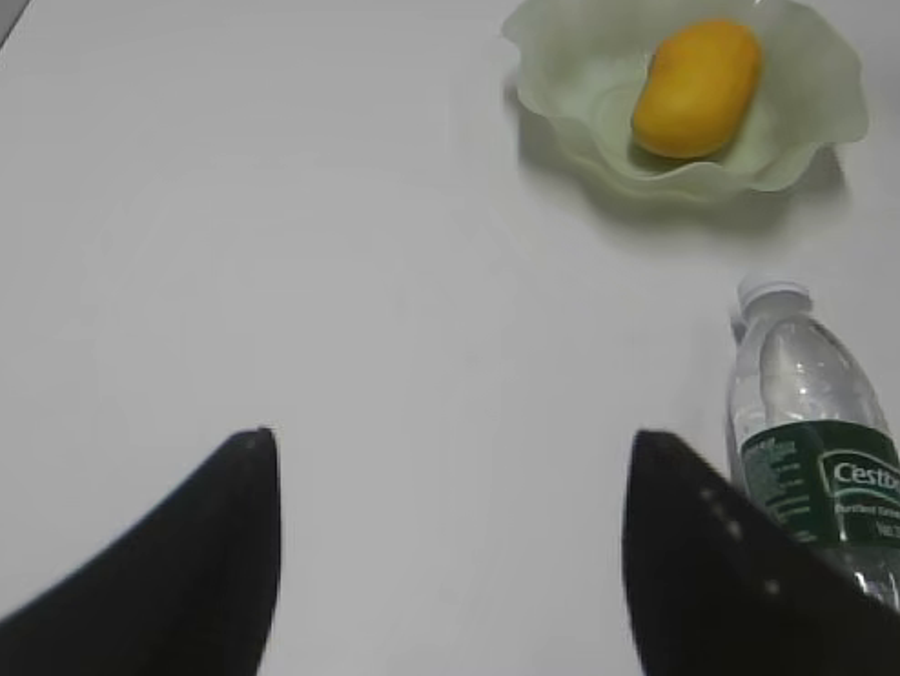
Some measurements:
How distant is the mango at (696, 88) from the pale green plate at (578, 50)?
Close to 10.2 centimeters.
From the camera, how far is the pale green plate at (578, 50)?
Roughly 59.0 centimeters from the viewpoint.
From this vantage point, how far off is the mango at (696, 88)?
51.4 centimeters, roughly.
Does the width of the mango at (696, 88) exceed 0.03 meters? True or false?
true
